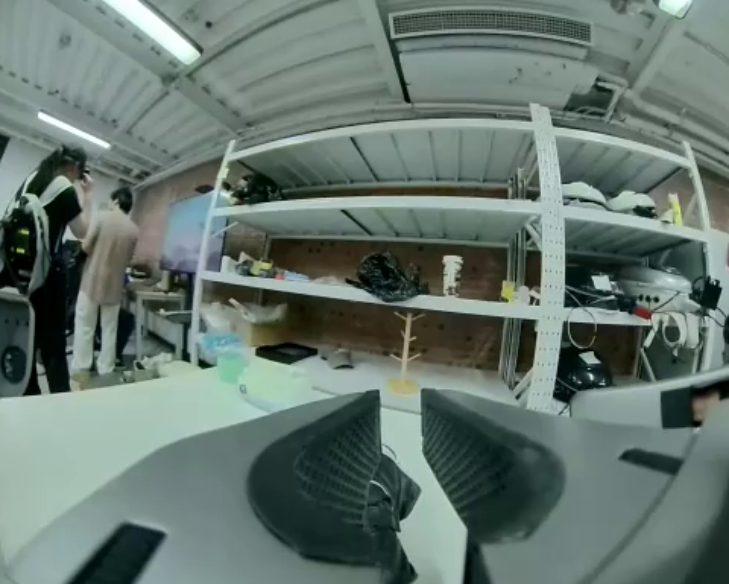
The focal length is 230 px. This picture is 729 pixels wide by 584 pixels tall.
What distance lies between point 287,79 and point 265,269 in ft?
6.331

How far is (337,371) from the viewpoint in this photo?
1.134 m

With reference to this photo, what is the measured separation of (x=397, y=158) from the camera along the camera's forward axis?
128.6 cm

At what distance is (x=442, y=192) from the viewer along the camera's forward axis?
1484mm

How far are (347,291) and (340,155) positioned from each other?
914mm

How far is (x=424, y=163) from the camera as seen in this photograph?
1.282 meters

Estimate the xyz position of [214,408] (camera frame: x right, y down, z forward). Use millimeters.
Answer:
(-297, 228, 397)

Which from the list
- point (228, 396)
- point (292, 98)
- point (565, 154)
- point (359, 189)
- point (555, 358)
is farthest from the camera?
point (292, 98)

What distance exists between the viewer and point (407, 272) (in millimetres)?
1572

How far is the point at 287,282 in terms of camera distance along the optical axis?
1134 mm

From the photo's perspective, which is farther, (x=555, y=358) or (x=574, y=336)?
(x=574, y=336)

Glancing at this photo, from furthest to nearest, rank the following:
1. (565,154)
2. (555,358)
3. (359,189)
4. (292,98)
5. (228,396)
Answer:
(292,98)
(359,189)
(565,154)
(555,358)
(228,396)

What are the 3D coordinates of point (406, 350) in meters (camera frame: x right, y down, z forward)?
(0.182, 0.263, 0.997)

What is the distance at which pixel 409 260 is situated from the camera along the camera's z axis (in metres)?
1.572

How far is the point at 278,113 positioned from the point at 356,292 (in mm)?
2536

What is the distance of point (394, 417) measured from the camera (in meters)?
0.447

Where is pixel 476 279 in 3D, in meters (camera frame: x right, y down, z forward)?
(0.738, -0.082, 1.405)

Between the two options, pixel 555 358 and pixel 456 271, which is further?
pixel 456 271

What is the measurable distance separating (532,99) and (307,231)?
78.42 inches

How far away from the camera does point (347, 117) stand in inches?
69.28

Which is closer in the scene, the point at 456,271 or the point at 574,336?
the point at 456,271

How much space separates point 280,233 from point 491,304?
1.692 metres

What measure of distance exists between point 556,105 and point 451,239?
4.513 feet
